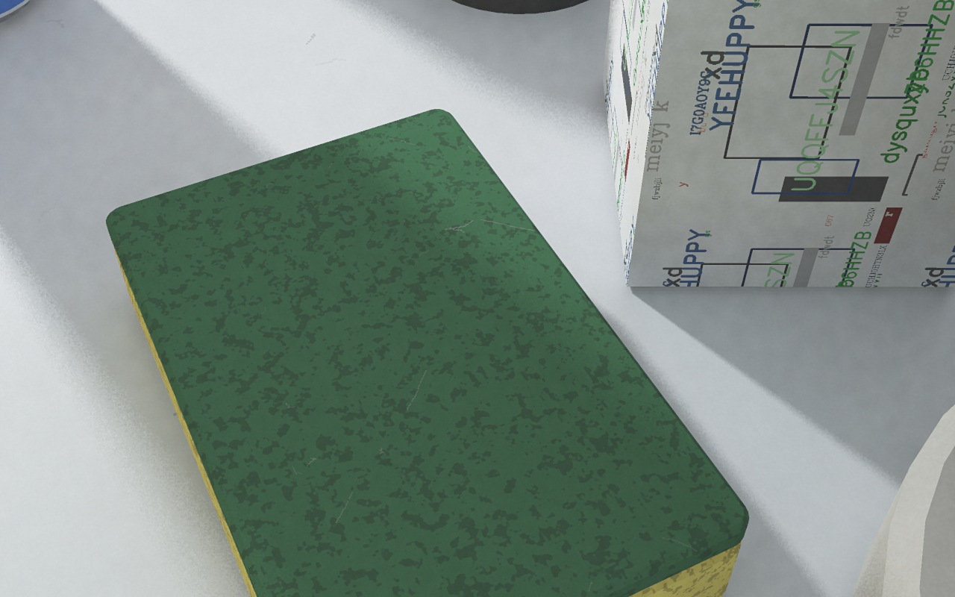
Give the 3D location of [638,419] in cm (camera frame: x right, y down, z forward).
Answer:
(2.7, 2.0, 19.5)

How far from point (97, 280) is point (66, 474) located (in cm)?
4.8

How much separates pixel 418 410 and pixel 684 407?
0.059 metres

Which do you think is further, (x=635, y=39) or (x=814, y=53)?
(x=635, y=39)

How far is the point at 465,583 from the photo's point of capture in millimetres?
175

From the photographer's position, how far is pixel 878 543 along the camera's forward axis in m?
0.183

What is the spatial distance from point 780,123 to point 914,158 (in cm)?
2.8

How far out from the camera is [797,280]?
0.245m

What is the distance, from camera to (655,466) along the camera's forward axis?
0.189 m

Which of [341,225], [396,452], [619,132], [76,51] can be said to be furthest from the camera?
[76,51]

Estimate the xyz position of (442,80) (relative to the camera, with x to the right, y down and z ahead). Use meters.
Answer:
(-0.009, -0.054, 0.294)

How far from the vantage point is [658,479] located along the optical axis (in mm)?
187

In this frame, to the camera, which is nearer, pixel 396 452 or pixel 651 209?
pixel 396 452

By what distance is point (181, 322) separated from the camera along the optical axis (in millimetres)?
208

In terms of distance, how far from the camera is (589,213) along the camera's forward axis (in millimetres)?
262

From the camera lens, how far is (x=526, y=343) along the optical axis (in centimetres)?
20.6

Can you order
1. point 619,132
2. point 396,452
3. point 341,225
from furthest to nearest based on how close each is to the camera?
point 619,132, point 341,225, point 396,452

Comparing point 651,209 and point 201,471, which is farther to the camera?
point 651,209

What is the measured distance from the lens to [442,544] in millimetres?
179

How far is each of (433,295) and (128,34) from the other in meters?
0.142

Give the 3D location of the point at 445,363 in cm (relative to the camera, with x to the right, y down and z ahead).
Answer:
(-0.5, 1.1, 20.3)

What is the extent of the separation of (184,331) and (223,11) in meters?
0.135

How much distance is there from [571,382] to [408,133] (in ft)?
0.233
